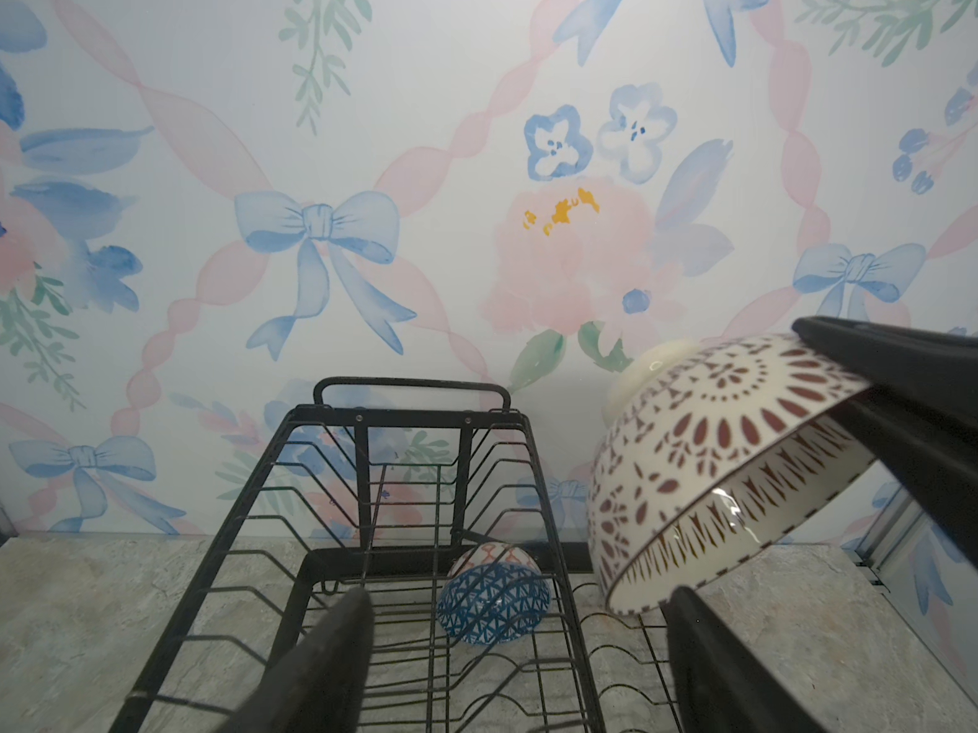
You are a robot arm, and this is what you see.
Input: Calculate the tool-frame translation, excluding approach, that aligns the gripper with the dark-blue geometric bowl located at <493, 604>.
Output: left by 2.3 centimetres, then down by 28.2 centimetres
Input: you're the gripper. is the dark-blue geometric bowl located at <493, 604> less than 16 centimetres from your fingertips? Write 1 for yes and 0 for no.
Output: 0
